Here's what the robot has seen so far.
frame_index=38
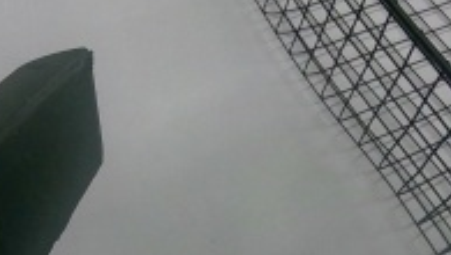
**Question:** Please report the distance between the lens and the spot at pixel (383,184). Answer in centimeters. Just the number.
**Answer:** 20.0

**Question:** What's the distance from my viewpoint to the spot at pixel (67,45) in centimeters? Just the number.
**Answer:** 23.5

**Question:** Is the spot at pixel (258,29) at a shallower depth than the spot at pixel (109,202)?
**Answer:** no

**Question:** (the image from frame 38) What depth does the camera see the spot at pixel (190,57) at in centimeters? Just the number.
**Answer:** 23.2

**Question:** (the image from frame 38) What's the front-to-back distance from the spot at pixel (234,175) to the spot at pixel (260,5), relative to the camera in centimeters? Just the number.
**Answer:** 4.0

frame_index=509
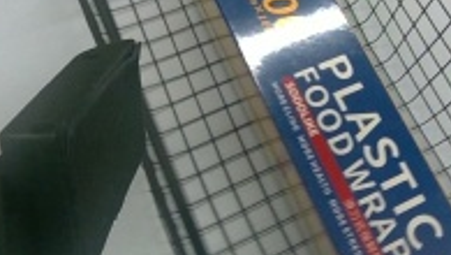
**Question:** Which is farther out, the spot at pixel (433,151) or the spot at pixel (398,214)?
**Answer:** spot at pixel (433,151)

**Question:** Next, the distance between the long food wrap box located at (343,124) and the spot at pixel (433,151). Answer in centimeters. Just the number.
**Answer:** 8.4

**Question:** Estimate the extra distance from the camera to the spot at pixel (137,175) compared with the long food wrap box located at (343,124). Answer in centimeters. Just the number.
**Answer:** 5.0

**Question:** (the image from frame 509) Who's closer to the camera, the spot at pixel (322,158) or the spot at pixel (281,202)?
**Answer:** spot at pixel (322,158)

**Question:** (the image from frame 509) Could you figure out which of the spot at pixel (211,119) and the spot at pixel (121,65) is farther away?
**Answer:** spot at pixel (211,119)

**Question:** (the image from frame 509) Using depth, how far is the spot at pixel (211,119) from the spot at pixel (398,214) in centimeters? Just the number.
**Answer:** 10.8

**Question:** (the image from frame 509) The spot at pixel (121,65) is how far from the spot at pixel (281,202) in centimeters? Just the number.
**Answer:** 16.8

